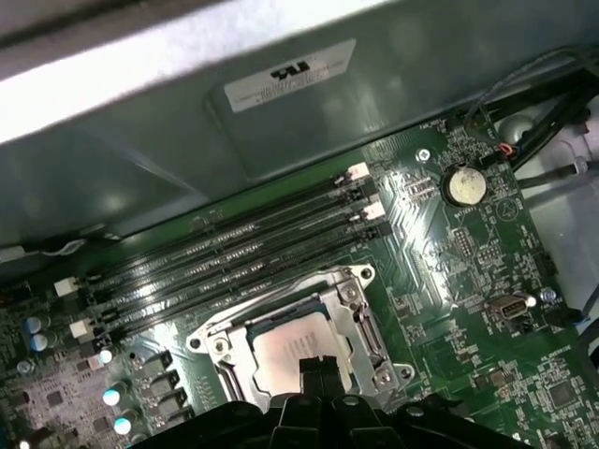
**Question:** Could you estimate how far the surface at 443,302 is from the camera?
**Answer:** approx. 19.5 centimetres

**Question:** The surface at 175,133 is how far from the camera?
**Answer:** approx. 9.0 centimetres

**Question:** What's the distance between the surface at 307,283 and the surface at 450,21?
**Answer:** approx. 13.1 centimetres

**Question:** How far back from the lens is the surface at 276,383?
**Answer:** approx. 18.2 centimetres

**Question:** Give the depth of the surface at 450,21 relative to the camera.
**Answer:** approx. 9.0 centimetres

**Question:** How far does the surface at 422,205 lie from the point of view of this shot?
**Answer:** approx. 19.7 centimetres

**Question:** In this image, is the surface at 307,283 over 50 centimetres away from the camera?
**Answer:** no

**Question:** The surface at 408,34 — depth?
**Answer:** approx. 8.7 centimetres

